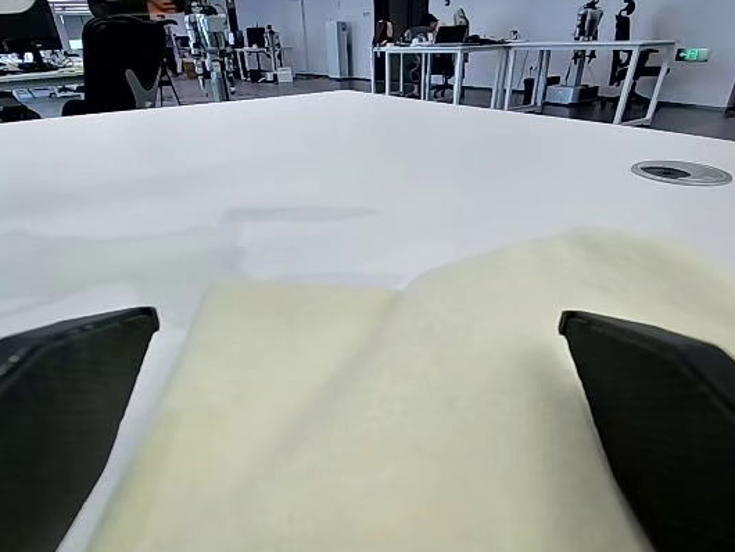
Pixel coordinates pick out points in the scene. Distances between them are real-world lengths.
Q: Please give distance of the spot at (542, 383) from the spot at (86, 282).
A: That's roughly 19.3 centimetres.
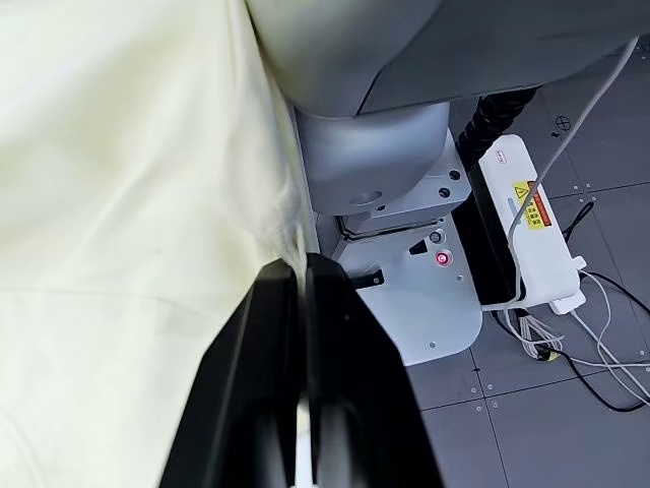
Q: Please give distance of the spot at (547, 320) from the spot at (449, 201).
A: That's roughly 83.7 centimetres.
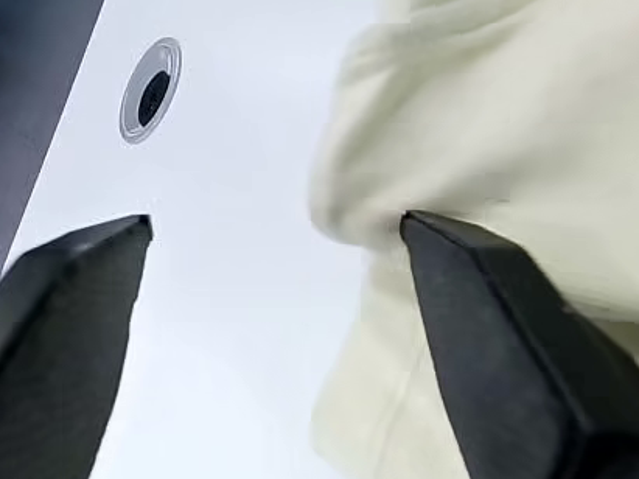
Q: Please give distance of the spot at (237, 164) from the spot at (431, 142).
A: That's roughly 11.4 centimetres.
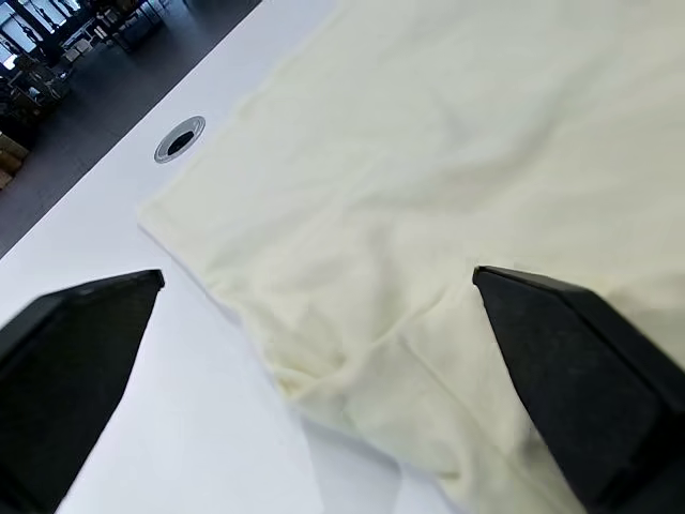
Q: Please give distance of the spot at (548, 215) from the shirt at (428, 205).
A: That's roughly 5.0 centimetres.
